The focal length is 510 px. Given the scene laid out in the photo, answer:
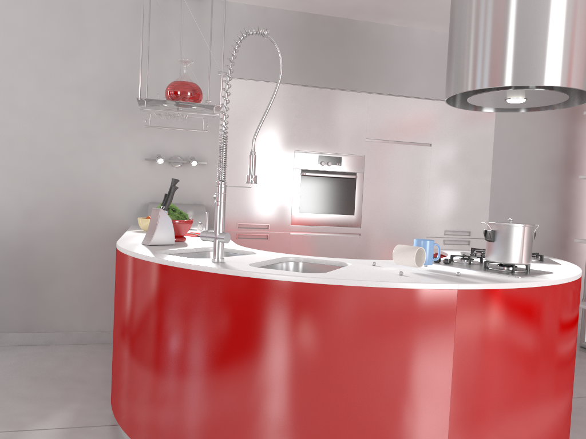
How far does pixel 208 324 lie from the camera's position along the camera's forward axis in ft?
6.02

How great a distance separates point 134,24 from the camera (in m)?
3.68

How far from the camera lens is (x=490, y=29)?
2150 mm

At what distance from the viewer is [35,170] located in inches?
141

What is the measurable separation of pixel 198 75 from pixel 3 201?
1.64 metres

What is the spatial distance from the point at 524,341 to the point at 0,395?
263cm

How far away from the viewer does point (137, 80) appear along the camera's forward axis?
3.70 m

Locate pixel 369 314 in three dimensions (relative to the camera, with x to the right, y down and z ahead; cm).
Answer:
(25, 32, 169)

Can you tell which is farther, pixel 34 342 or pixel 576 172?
pixel 576 172

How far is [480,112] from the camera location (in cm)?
441

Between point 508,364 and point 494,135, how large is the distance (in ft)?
10.1

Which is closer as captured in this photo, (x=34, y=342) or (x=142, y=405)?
(x=142, y=405)

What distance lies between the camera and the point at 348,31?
4.08 metres

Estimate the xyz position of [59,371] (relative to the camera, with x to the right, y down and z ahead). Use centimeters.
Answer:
(-144, 94, 313)

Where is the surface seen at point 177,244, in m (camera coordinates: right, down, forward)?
(-0.58, 0.13, 2.55)

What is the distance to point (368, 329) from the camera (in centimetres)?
169

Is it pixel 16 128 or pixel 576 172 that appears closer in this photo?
pixel 16 128

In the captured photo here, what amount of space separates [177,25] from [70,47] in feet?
2.52

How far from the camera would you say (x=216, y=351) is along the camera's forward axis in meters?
1.82

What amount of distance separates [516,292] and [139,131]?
2.86 metres

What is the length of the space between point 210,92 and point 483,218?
257 cm

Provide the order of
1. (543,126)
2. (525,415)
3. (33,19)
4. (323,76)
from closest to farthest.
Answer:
(525,415)
(33,19)
(323,76)
(543,126)

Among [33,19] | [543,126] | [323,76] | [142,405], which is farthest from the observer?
[543,126]
